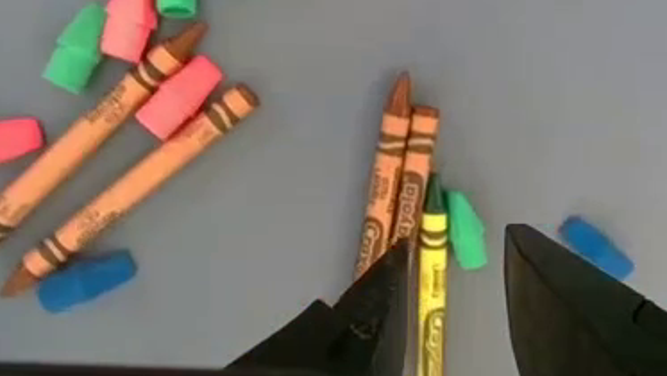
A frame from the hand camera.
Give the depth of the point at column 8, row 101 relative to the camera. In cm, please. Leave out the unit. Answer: 17.1
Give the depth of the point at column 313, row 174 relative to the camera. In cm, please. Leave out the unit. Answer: 18.4
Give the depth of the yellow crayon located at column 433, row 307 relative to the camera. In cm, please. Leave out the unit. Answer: 18.5
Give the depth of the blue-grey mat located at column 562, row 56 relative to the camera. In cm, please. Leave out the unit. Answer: 17.9
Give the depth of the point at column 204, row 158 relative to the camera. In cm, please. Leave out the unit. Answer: 17.9
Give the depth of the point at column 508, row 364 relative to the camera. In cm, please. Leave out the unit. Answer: 21.1
